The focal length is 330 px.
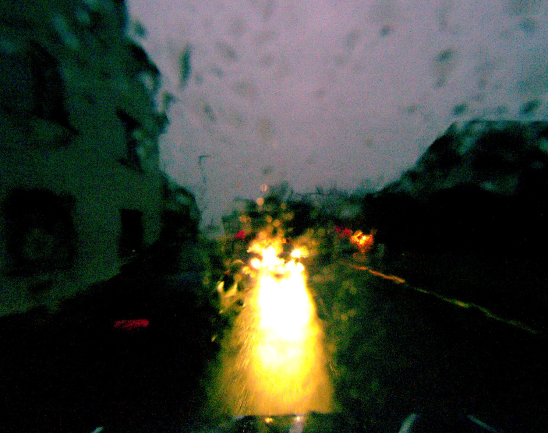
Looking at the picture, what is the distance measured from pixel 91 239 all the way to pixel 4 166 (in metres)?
2.63

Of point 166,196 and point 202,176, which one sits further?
point 166,196

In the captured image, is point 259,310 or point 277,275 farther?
point 277,275

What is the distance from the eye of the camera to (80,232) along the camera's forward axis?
7845mm

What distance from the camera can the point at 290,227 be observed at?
2100 inches

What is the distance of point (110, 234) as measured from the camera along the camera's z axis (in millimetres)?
9035

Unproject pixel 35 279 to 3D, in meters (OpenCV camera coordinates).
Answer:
(-4.35, 1.17, 6.46)

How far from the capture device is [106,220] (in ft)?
29.1

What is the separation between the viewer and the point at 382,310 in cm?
768

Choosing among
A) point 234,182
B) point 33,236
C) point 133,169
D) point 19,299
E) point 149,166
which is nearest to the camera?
point 19,299

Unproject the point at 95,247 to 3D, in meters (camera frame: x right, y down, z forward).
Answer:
(-4.23, 0.77, 8.34)

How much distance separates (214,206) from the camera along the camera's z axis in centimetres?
3787

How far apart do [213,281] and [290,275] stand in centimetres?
1172

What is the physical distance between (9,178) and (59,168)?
4.28 ft

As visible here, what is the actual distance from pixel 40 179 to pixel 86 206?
148 centimetres

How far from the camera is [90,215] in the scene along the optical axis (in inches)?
324

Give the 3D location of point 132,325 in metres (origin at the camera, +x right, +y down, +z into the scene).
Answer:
(-1.91, 1.50, 4.64)

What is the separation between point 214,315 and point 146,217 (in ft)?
22.7

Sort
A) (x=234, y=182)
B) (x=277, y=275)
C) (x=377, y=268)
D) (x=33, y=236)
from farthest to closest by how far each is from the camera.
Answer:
1. (x=234, y=182)
2. (x=377, y=268)
3. (x=277, y=275)
4. (x=33, y=236)

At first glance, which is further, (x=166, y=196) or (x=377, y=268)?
(x=166, y=196)

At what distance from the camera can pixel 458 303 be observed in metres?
7.92

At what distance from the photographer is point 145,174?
11.5 meters

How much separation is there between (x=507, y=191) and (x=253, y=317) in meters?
6.89
